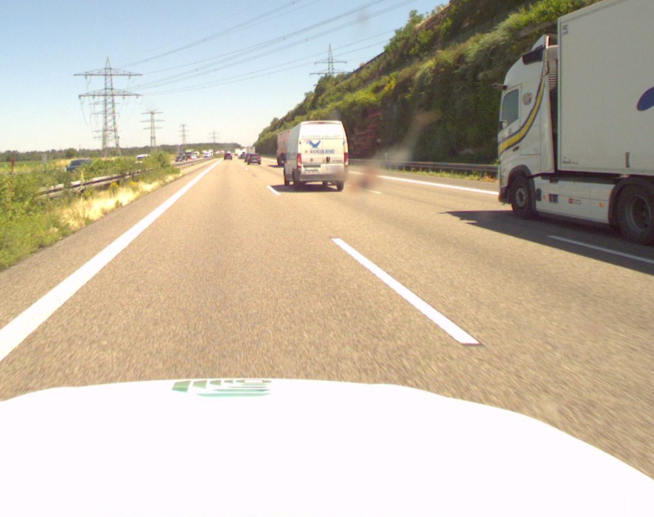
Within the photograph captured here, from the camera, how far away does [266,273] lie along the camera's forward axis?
25.4 ft

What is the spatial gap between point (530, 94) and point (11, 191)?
35.7 ft

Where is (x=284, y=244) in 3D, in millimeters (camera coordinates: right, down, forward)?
(-739, -228, 10117)

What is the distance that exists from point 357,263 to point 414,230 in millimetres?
3849

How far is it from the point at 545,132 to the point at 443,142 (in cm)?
3326

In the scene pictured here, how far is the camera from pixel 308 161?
73.8 ft

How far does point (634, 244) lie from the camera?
10540 millimetres

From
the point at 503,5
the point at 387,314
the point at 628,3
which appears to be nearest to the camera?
the point at 387,314

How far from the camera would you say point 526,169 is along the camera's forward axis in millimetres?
14155

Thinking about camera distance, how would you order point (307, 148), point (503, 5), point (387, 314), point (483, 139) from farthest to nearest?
1. point (503, 5)
2. point (483, 139)
3. point (307, 148)
4. point (387, 314)

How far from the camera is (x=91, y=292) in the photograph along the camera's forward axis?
6.54 m

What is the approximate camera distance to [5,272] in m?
7.39

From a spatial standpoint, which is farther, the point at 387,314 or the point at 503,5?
the point at 503,5

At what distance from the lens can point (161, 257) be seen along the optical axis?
8771 millimetres

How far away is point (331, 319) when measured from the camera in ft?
18.9

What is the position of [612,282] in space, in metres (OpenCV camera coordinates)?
(3.08, 0.18, 7.67)

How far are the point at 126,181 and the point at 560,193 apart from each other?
19147 millimetres

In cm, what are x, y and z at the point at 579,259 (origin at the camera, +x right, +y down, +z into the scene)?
(328, -7, 914)

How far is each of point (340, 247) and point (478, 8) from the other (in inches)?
2116

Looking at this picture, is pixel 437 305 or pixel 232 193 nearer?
pixel 437 305

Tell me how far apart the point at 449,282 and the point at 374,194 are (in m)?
14.5

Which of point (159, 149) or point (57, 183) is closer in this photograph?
point (57, 183)

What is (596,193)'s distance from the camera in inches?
464
